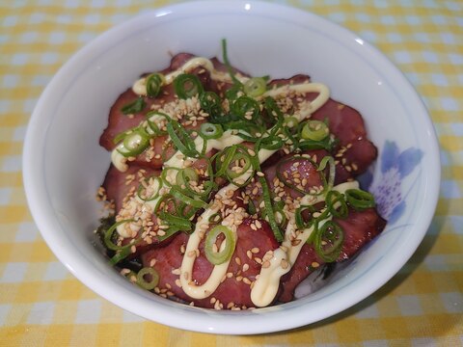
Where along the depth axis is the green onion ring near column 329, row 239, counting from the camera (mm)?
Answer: 273 millimetres.
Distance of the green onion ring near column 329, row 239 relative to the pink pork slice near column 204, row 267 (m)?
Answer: 0.052 metres.
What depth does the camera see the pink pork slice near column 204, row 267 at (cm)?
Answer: 26.0 centimetres.
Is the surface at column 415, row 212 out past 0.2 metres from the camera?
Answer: Yes.
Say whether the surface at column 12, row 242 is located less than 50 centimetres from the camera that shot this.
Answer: Yes.
